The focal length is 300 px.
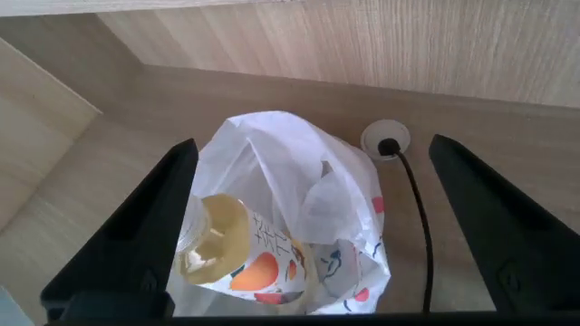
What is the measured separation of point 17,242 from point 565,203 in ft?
2.407

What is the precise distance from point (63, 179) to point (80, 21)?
0.941 feet

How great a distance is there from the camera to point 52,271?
0.416 meters

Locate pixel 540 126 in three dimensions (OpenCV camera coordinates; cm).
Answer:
(26.6, -3.5, 30.9)

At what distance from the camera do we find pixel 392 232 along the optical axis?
0.302 m

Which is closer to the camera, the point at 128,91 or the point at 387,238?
the point at 387,238

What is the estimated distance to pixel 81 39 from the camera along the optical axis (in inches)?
20.95

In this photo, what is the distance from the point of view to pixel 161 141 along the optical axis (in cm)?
49.8

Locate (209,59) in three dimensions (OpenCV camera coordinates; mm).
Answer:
(-133, -169, 496)

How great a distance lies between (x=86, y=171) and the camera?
52.1 centimetres

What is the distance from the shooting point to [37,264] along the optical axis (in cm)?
43.3

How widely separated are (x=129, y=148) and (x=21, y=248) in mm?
225

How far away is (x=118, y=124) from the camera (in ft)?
1.871

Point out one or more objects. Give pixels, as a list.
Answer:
- bag (272, 155)
- black cable (423, 217)

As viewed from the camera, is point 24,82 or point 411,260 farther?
point 24,82

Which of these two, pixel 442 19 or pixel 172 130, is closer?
pixel 442 19

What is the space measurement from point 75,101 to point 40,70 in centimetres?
7.4

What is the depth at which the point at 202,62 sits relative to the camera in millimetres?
515
